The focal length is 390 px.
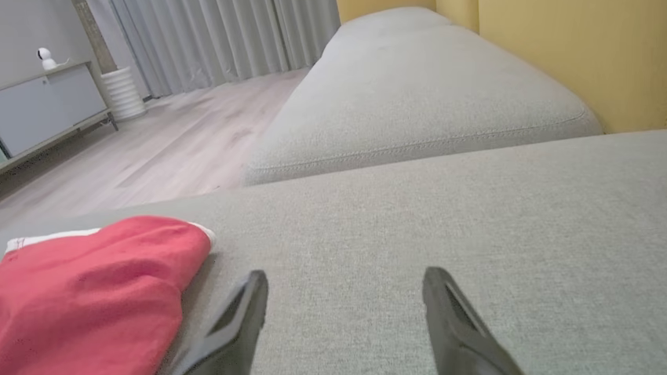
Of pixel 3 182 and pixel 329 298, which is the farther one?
pixel 3 182

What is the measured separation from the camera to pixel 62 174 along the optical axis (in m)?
2.180

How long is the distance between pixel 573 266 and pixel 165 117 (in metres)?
3.171

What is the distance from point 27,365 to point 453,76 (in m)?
0.724

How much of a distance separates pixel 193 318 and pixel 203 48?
154.82 inches

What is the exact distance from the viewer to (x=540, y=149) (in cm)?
38.0

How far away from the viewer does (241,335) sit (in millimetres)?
83

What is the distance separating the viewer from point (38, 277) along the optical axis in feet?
0.738

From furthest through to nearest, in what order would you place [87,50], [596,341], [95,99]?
[87,50] → [95,99] → [596,341]

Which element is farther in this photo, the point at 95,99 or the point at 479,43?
the point at 95,99

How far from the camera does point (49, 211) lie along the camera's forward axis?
1.703 m

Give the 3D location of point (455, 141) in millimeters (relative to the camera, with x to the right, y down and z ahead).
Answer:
(171, -63, 557)

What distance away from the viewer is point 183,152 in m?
2.046

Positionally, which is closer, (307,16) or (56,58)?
(56,58)

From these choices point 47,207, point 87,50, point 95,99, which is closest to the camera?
point 47,207

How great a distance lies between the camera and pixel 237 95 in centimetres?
316.8

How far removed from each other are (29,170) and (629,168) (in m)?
3.025

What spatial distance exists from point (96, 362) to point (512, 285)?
224mm

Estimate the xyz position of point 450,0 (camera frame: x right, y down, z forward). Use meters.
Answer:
(0.521, -0.820, 1.844)

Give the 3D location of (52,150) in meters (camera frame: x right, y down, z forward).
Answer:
(-2.031, -0.267, 2.863)

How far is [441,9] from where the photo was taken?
2.216 m

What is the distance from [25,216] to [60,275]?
1896 mm

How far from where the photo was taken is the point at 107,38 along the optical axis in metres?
3.507
